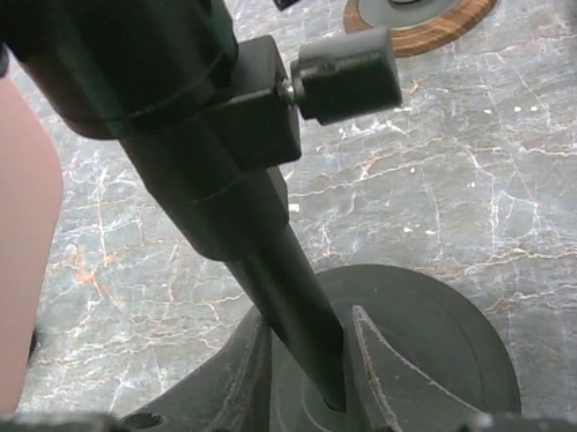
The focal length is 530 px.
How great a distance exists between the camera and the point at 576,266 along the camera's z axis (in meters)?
0.190

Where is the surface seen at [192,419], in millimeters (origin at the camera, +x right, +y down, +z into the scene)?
(-13, 28, 73)

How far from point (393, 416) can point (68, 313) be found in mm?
275

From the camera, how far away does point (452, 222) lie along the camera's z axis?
22.5 centimetres

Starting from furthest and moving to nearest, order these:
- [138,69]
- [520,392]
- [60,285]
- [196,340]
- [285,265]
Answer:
[60,285] → [196,340] → [520,392] → [285,265] → [138,69]

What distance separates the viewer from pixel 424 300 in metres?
0.191

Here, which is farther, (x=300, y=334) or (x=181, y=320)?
(x=181, y=320)

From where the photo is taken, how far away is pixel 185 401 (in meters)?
0.082

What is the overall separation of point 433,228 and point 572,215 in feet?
0.182

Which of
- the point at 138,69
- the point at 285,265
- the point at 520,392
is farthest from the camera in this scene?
the point at 520,392

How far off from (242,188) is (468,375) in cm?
11.2

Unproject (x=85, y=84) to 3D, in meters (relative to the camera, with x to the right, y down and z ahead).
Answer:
(-0.030, -0.019, 0.080)

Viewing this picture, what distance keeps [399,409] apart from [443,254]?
15.1cm

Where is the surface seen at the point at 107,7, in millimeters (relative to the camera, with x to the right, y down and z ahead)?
(-24, -28, 74)

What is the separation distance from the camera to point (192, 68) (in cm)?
8.4

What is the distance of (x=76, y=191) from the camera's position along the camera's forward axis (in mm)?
372

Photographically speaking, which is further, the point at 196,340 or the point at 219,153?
the point at 196,340

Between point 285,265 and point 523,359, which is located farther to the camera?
point 523,359

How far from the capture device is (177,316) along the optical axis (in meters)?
0.267

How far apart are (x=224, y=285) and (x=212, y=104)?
185mm

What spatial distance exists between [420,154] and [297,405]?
13.2 centimetres

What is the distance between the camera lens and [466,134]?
0.247 metres

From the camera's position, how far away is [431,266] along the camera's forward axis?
21.8cm
